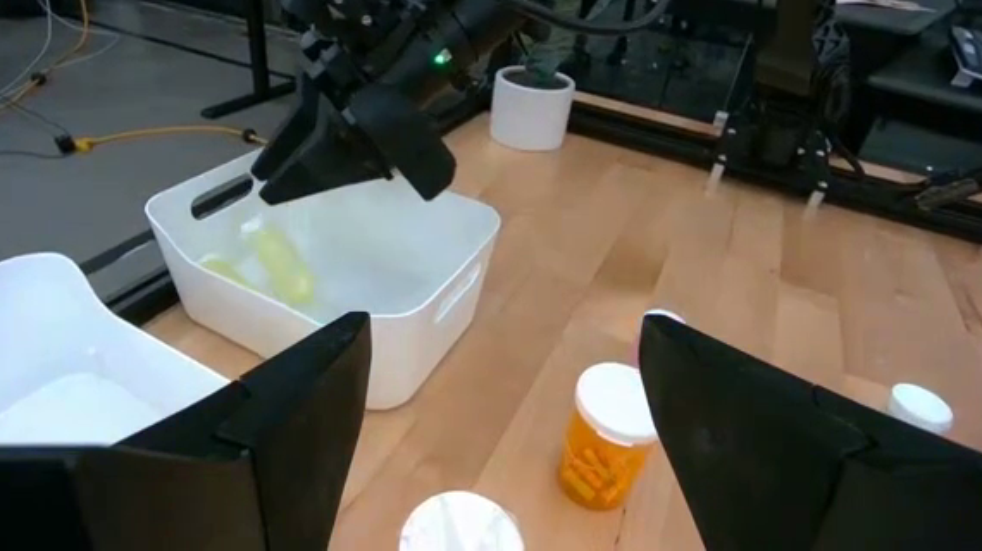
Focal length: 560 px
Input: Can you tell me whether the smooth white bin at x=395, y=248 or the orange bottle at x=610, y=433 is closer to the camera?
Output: orange bottle
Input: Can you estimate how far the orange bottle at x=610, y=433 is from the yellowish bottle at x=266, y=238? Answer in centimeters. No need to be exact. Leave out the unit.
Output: 29
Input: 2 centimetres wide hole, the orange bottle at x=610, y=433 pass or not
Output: no
